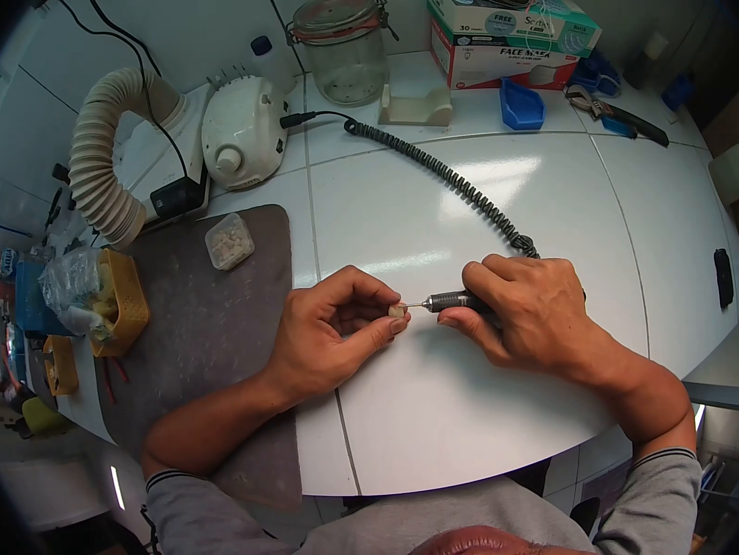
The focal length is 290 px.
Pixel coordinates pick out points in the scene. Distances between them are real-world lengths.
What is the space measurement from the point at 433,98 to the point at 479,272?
238mm

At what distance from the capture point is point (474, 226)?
0.940ft

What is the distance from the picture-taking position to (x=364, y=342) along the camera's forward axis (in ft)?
0.768

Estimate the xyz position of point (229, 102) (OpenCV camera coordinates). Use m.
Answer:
(-0.181, -0.219, 0.277)

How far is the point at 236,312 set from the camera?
1.004 ft

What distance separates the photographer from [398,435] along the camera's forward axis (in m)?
0.264

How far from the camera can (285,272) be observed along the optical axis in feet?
1.003

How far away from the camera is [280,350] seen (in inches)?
8.97

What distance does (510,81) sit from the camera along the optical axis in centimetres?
28.8

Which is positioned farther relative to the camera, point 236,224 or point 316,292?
point 236,224

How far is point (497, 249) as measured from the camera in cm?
27.9

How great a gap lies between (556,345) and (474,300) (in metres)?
0.083

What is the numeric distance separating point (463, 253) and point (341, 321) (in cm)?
14.4

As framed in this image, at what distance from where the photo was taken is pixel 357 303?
25.9 centimetres

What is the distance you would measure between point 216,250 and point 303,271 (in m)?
0.118

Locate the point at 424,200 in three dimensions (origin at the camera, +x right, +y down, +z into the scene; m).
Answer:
(0.060, -0.083, 0.298)

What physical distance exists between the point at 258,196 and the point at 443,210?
226 millimetres

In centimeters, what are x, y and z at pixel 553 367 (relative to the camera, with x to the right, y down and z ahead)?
(15.3, 7.7, 19.4)

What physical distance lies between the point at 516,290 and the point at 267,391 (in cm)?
22.5
